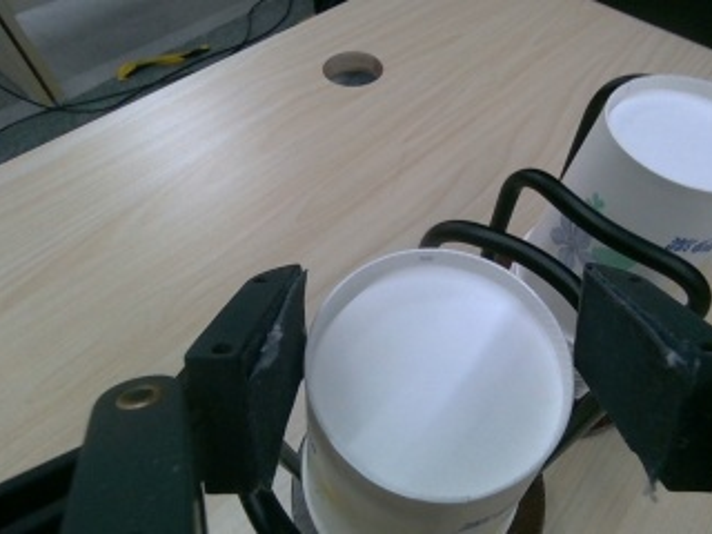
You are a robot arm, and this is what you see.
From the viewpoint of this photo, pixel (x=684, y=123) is 13.9 cm away.
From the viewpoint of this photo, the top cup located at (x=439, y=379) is 8.3 cm away.
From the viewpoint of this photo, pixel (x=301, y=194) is 31.4 cm away.
